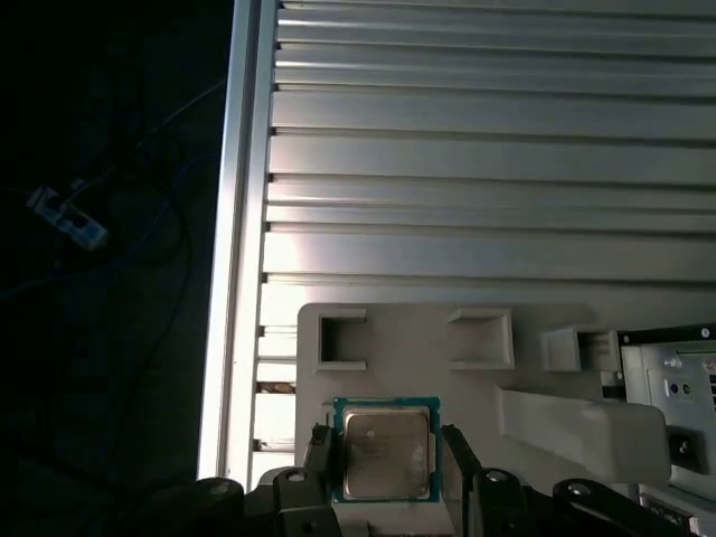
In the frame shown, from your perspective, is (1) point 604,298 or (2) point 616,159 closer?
(1) point 604,298

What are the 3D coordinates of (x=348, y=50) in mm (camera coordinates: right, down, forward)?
(-8, -188, 371)

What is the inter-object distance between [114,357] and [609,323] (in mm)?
1155

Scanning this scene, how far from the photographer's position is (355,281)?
334mm

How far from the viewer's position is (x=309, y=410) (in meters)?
0.307

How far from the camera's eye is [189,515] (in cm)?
9.2

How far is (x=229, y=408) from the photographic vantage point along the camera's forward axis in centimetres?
31.5

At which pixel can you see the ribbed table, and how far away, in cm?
[482, 169], 35.2 cm

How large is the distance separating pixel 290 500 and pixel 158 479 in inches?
46.64

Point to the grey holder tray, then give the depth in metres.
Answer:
(414, 335), 0.318 metres

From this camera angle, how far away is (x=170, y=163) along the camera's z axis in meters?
1.236

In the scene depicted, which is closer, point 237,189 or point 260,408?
point 260,408

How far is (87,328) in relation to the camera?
1137mm

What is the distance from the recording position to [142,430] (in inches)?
43.31

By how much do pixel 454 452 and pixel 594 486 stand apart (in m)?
0.038

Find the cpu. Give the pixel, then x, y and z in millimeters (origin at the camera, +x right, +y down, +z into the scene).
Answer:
[386,450], at (10, 61, 152)

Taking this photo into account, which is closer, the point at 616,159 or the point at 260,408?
the point at 260,408

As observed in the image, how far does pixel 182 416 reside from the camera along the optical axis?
1.112 meters

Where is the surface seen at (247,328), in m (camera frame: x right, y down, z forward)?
(-0.081, 0.040, 0.324)

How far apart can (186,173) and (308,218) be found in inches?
40.25
